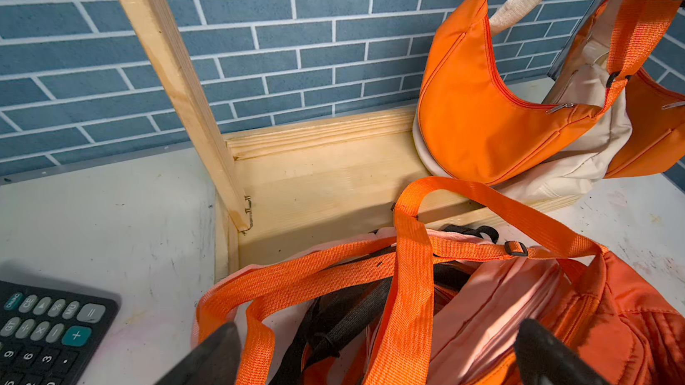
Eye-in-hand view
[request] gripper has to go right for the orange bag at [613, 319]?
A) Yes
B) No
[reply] A)
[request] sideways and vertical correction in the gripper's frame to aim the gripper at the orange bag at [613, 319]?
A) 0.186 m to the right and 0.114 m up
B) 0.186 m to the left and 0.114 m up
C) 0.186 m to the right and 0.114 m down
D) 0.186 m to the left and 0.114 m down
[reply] C)
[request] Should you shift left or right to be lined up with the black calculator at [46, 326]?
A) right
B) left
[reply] B)
